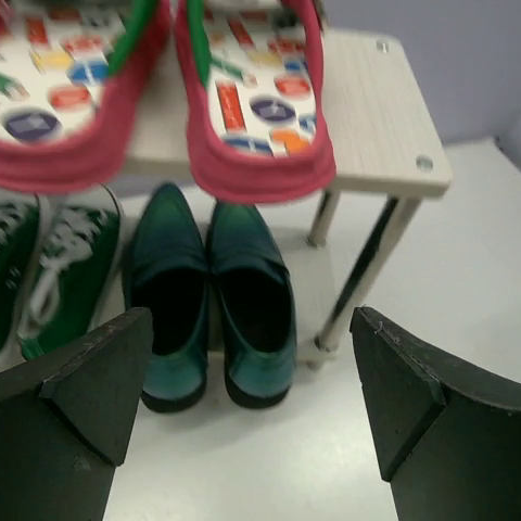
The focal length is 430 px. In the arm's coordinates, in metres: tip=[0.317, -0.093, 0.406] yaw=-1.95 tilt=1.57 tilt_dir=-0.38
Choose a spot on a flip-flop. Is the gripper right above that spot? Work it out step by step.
Flip-flop: pixel (55, 92)
Where the gripper would land: (220, 510)
Offset right in the picture ≈ -0.106 m
Offset up in the picture ≈ 0.131 m
Picture right, in the arm's axes = (cos(yaw), sin(yaw)) = (cos(-1.95), sin(-1.95)) = (-0.370, -0.929)
Picture up, in the arm's axes = (-sin(yaw), cos(yaw)) = (0.929, -0.370)
Move = offset right × picture right + offset up × picture up = -0.106 × (-0.370, -0.929) + 0.131 × (0.929, -0.370) = (0.161, 0.050) m
Target = tip + move = (0.317, -0.093) + (0.161, 0.050) = (0.478, -0.043) m
Length of the move = √(0.161² + 0.050²) = 0.169 m
Lined up (within 0.02 m)? 0.169 ≥ 0.02, so no
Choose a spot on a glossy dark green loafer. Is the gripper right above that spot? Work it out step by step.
Glossy dark green loafer: pixel (249, 270)
Where the gripper would land: (220, 510)
Offset right in the picture ≈ 0.014 m
Offset up in the picture ≈ 0.206 m
Picture right, in the arm's axes = (cos(yaw), sin(yaw)) = (cos(-1.95), sin(-1.95)) = (-0.370, -0.929)
Picture up, in the arm's axes = (-sin(yaw), cos(yaw)) = (0.929, -0.370)
Move = offset right × picture right + offset up × picture up = 0.014 × (-0.370, -0.929) + 0.206 × (0.929, -0.370) = (0.186, -0.089) m
Target = tip + move = (0.317, -0.093) + (0.186, -0.089) = (0.503, -0.182) m
Length of the move = √(0.186² + (-0.089)²) = 0.206 m
Lined up (within 0.02 m)? 0.206 ≥ 0.02, so no
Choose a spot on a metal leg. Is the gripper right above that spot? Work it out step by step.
Metal leg: pixel (391, 225)
Where the gripper would land: (220, 510)
Offset right in the picture ≈ 0.115 m
Offset up in the picture ≈ 0.151 m
Picture right, in the arm's axes = (cos(yaw), sin(yaw)) = (cos(-1.95), sin(-1.95)) = (-0.370, -0.929)
Picture up, in the arm's axes = (-sin(yaw), cos(yaw)) = (0.929, -0.370)
Move = offset right × picture right + offset up × picture up = 0.115 × (-0.370, -0.929) + 0.151 × (0.929, -0.370) = (0.098, -0.163) m
Target = tip + move = (0.317, -0.093) + (0.098, -0.163) = (0.415, -0.256) m
Length of the move = √(0.098² + (-0.163)²) = 0.190 m
Lined up (within 0.02 m)? 0.190 ≥ 0.02, so no
